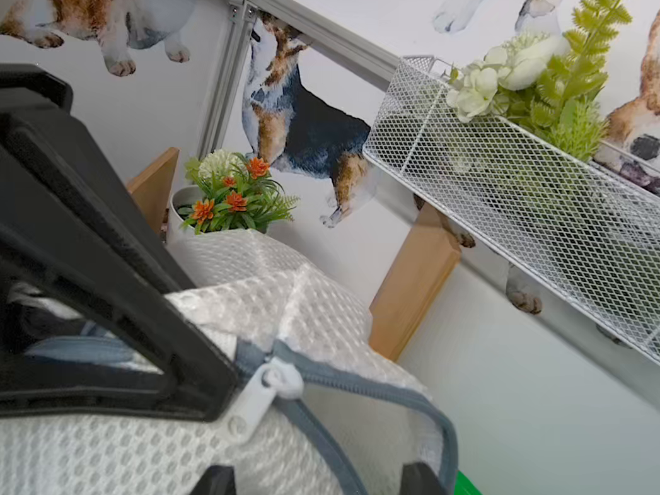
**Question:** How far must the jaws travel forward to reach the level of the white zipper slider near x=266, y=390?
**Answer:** 0.7 inches

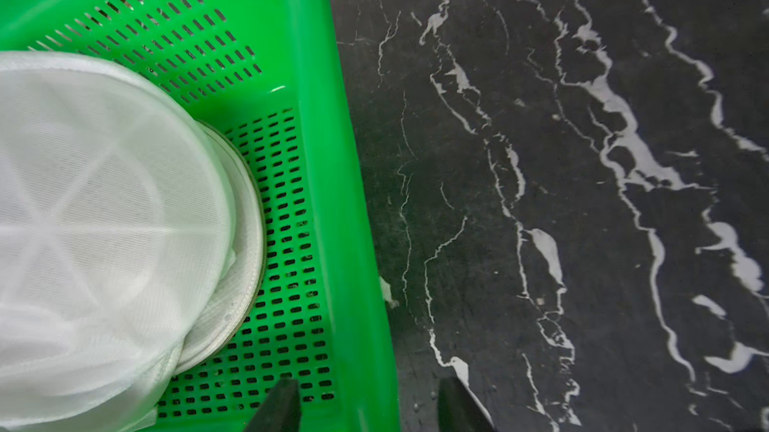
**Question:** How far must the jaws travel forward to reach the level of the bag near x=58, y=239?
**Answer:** 2.7 inches

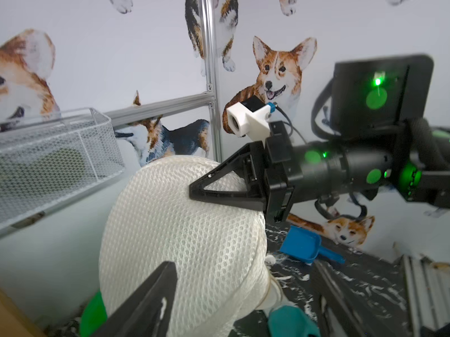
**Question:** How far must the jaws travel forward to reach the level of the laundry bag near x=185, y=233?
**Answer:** 2.6 inches

